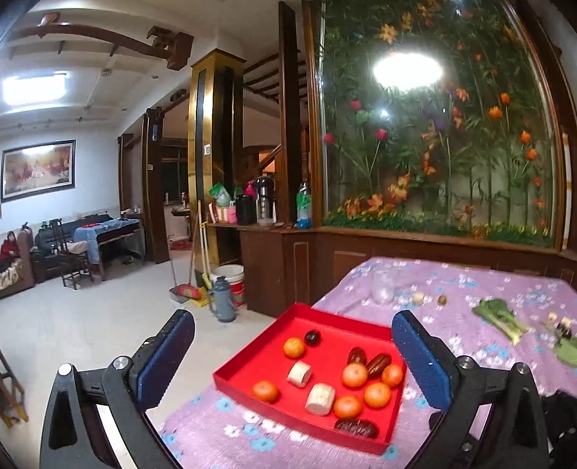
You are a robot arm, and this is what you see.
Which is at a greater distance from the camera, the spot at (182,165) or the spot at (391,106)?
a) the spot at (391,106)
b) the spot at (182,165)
b) the spot at (182,165)
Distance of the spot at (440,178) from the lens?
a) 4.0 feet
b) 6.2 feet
a) 4.0 feet
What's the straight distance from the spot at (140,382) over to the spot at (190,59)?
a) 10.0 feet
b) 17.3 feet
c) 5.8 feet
a) 10.0 feet
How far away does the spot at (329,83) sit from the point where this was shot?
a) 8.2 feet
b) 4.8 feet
b) 4.8 feet
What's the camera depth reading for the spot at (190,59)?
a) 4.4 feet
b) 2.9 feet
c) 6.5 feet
c) 6.5 feet
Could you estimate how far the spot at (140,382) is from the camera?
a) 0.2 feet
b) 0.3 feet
a) 0.2 feet
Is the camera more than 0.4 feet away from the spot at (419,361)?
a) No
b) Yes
a) No
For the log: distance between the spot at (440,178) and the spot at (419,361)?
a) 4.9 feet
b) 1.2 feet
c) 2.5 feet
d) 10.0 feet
a) 4.9 feet
